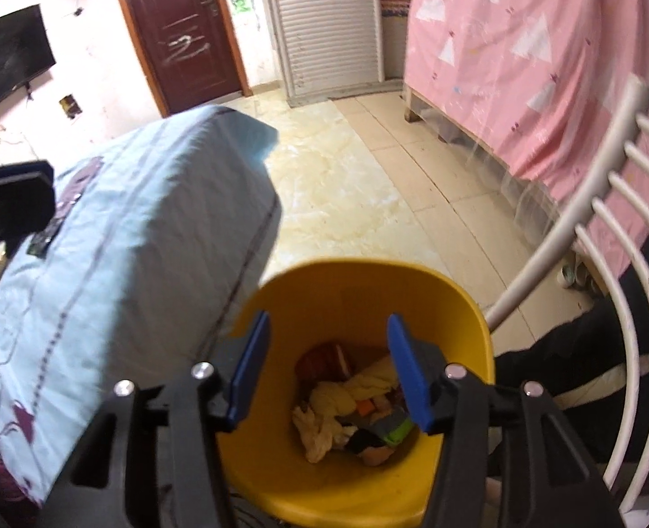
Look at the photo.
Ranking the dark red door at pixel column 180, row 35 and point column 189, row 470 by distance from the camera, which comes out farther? dark red door at pixel column 180, row 35
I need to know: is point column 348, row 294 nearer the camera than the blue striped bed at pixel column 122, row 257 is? No.
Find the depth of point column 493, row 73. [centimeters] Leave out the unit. 75.7
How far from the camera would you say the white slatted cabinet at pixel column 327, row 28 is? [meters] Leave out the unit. 1.375
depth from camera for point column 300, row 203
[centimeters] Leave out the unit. 122.7
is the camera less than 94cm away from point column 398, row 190 No.
